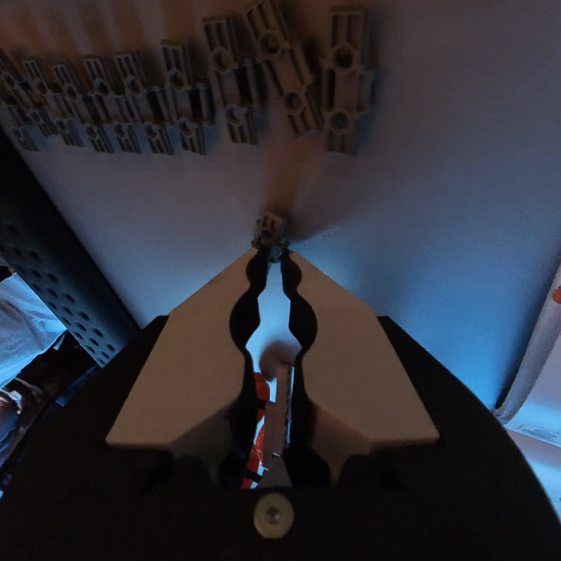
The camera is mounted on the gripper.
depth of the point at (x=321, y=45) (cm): 9.7
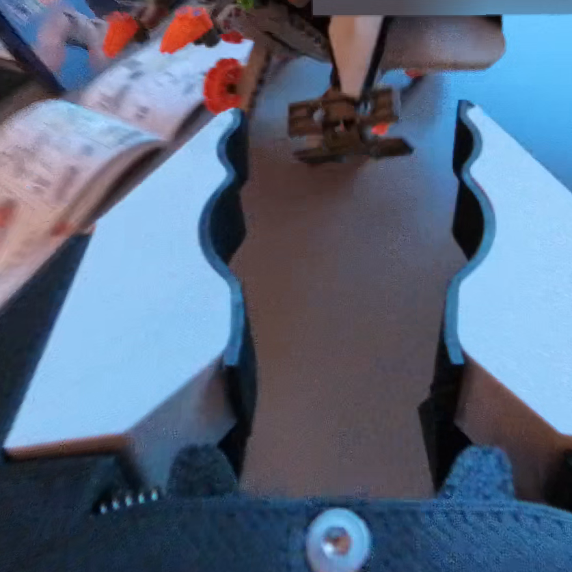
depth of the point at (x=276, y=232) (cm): 29.9
